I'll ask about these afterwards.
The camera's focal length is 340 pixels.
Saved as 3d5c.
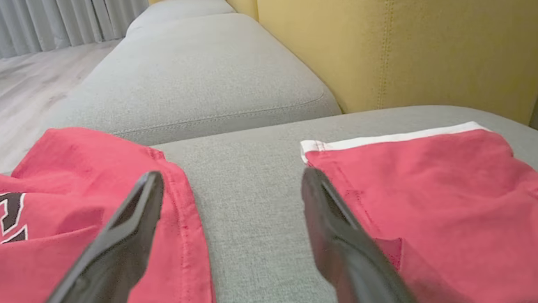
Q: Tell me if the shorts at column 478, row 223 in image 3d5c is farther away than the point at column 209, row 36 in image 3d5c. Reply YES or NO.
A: NO
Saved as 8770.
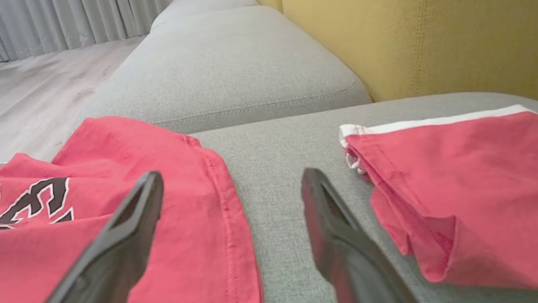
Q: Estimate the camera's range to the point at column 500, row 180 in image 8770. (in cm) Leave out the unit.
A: 21.4
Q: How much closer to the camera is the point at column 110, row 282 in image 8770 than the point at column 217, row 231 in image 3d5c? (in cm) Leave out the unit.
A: 18.3
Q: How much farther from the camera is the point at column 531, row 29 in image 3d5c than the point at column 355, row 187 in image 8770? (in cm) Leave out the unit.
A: 26.7
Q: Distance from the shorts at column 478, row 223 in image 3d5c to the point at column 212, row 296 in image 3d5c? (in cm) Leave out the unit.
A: 15.0
